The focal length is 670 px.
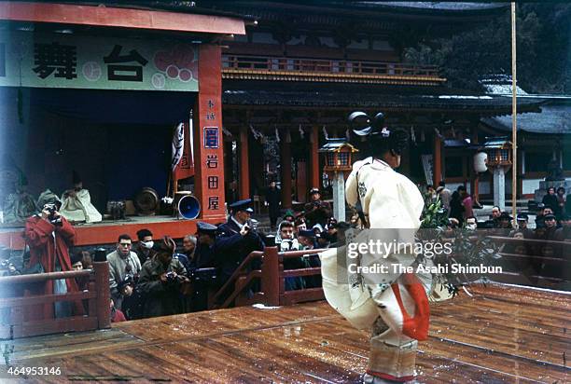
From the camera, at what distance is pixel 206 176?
12.8 m

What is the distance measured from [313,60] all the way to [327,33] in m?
1.45

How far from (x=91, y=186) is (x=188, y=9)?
483cm

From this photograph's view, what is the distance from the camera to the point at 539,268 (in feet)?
30.4

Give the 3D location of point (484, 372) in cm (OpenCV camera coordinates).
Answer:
(154, 140, 518)

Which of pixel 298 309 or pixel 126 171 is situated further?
pixel 126 171

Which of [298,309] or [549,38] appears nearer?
[298,309]

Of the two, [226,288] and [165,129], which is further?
[165,129]

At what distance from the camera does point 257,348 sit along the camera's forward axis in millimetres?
6102

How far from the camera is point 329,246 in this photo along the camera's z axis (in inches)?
337

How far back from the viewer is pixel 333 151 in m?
15.9

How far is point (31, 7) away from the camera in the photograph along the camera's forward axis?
34.9 feet

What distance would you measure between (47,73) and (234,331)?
21.7 feet

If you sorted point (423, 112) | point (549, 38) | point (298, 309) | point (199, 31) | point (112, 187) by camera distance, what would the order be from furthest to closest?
point (549, 38) → point (423, 112) → point (112, 187) → point (199, 31) → point (298, 309)

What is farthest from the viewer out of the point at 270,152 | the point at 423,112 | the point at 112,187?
the point at 270,152

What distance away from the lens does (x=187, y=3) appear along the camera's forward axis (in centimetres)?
1571

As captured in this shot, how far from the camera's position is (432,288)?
5.02 meters

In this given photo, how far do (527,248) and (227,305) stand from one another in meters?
4.30

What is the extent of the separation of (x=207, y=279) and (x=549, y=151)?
2351 cm

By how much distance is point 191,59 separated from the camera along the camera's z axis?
41.3 feet

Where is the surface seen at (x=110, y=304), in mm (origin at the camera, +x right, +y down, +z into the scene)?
(-1906, 1225, 7305)

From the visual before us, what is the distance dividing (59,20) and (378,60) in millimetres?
15548

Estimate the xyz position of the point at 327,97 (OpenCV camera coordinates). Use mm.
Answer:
(1347, -3004, 21266)
